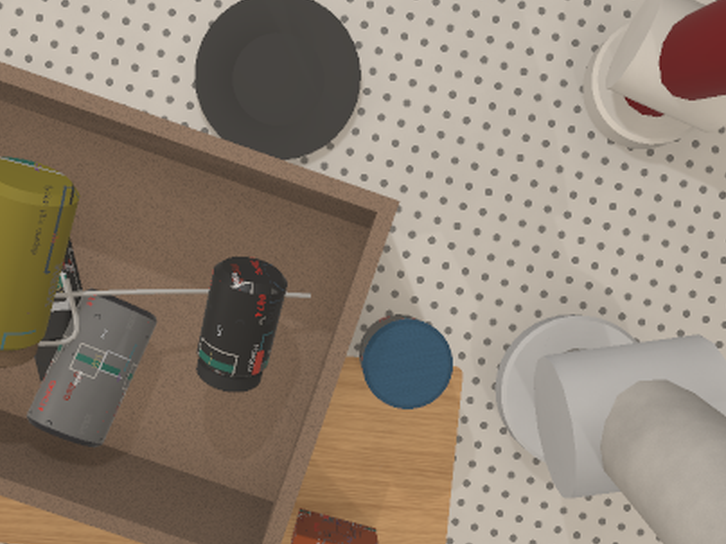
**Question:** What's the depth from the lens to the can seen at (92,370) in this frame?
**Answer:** Approximately 64.0 cm.

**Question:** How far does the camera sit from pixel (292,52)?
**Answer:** Approximately 75.2 cm.

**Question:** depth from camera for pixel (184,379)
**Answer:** Approximately 74.4 cm.

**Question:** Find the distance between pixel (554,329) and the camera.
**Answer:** Approximately 72.4 cm.

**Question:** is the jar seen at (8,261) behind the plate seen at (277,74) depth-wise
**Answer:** No.

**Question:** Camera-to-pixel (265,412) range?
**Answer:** Approximately 74.6 cm.

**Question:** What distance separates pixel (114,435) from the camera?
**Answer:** Approximately 74.1 cm.

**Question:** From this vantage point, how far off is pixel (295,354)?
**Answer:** Approximately 74.7 cm.

